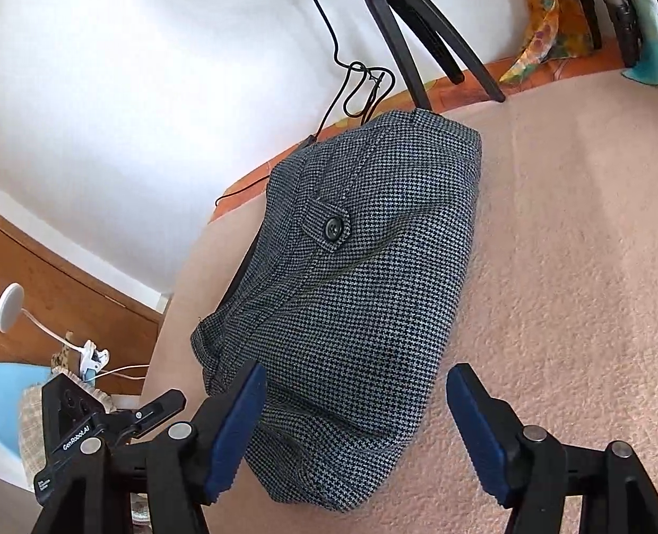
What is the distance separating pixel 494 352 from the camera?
0.154 meters

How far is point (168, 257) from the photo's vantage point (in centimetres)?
110.8

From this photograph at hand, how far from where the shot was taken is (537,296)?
5.96 inches

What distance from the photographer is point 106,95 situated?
1.482 ft

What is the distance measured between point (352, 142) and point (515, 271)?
145mm

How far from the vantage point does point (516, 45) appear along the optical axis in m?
0.257

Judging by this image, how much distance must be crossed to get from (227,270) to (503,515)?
1.323 feet

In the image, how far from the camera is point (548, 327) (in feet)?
0.456

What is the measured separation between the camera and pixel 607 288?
4.87 inches

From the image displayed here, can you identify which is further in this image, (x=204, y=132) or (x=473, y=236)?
(x=204, y=132)

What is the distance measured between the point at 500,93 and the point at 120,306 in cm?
172.4

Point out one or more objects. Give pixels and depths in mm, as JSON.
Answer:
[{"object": "tripod", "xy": [393, 39], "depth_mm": 220}]

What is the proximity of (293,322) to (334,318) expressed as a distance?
3.0 centimetres

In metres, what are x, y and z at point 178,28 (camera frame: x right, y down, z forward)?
(-0.216, -0.334, 0.329)

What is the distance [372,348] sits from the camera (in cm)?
16.3

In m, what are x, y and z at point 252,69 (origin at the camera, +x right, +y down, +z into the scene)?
(-0.110, -0.274, 0.387)

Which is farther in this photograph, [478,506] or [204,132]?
[204,132]
